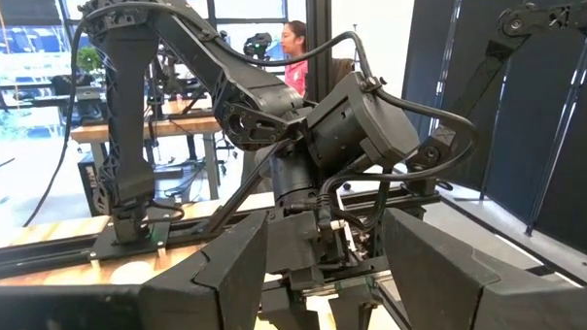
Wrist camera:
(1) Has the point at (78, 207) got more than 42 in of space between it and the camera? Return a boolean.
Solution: true
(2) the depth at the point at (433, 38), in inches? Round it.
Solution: 111 in
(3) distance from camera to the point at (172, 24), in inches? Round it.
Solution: 13 in
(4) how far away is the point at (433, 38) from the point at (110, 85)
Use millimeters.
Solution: 3011 mm
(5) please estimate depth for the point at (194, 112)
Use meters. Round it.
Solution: 1.85 m
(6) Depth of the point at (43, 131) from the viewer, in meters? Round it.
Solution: 3.60 m
